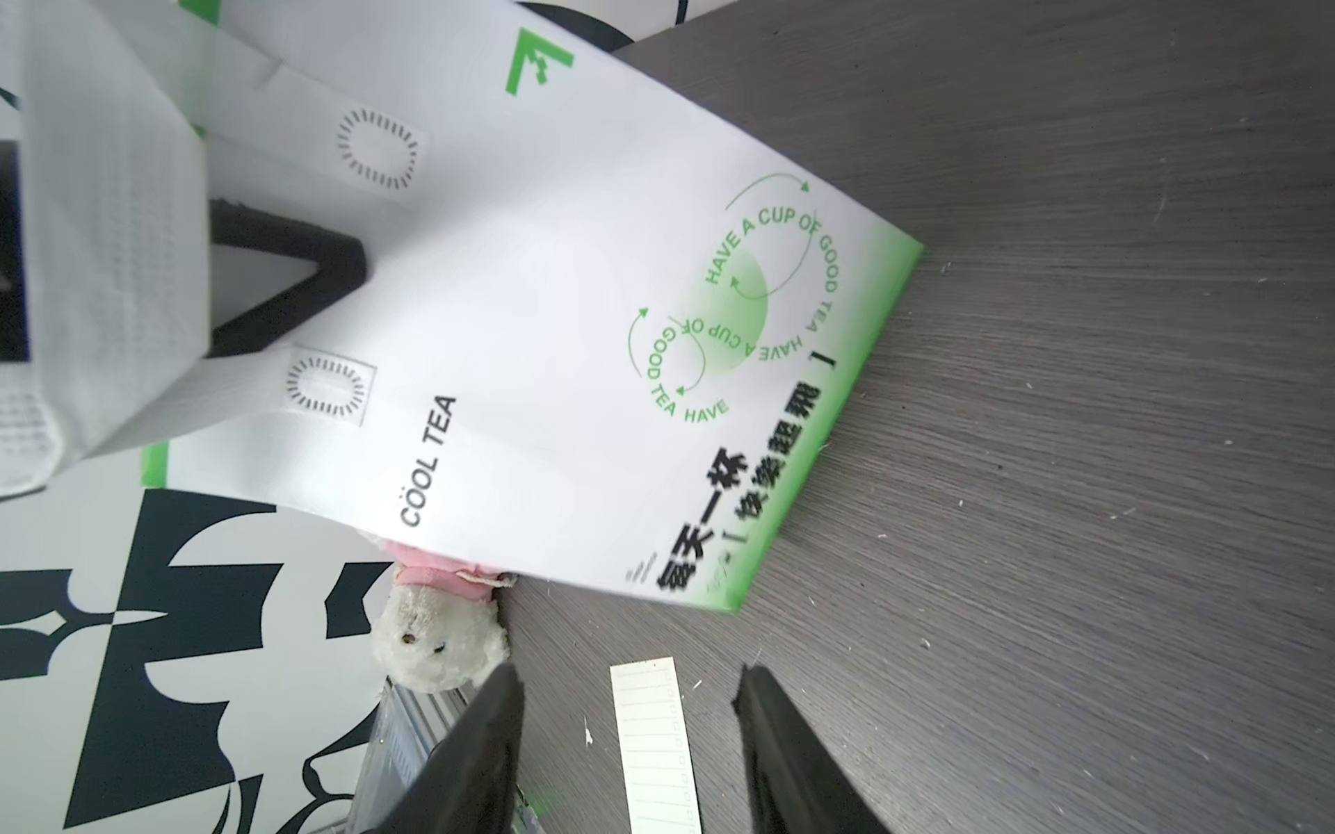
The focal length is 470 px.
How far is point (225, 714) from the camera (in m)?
0.552
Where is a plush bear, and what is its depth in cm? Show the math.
Location: (438, 635)
Endpoints: (382, 613), (504, 630)
Apparent span = sqrt((504 - 382)^2 + (630 - 613)^2) = 123 px
Real span ≈ 11.8 cm
Distance from the camera = focal length * real span / apparent span = 470 * 11.8 / 123 = 45.1 cm
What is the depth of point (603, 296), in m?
0.192
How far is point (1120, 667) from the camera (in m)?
0.195
